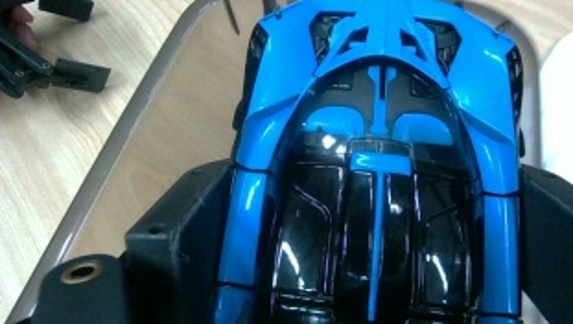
Could you estimate how far the spot at pixel (x=362, y=278) is from the camera? Reply in plain English.

In this image, the depth of the spot at pixel (x=362, y=278) is roughly 7.9 cm.

Camera distance of the spot at pixel (x=37, y=166)? Reply in plain English.

From the lens, the spot at pixel (x=37, y=166) is about 33.1 cm away.

Quick one: depth of the spot at pixel (x=140, y=243)? Reply in plain English.

By my estimate, the spot at pixel (x=140, y=243) is 6.6 cm from the camera.

Let me know the depth of the spot at pixel (x=58, y=173). Reply in plain English.

The spot at pixel (x=58, y=173) is at a depth of 32.5 cm.

Check if the spot at pixel (x=54, y=80) is closer to camera than the spot at pixel (x=561, y=306).

no

I want to know how far the spot at pixel (x=13, y=231) is from the camera. Reply in plain English.

The estimated depth of the spot at pixel (x=13, y=231) from the camera is 30.6 cm.

